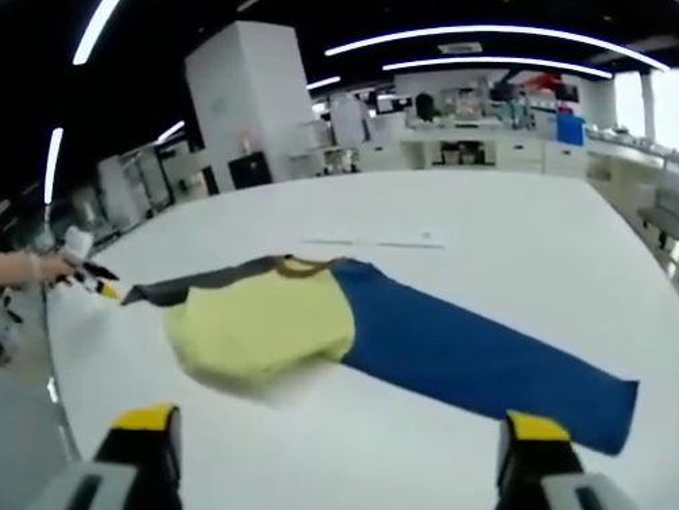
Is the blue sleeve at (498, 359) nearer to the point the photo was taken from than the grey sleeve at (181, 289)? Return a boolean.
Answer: True
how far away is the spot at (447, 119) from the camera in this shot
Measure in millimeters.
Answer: Roughly 4518 millimeters from the viewpoint.
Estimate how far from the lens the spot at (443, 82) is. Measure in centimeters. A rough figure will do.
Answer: 512 centimeters from the camera.
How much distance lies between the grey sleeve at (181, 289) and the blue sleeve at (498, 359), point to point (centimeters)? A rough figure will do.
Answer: Just about 57 centimeters.
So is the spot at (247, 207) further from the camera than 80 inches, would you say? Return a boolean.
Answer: False
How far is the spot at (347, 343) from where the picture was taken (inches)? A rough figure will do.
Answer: 12 inches from the camera.
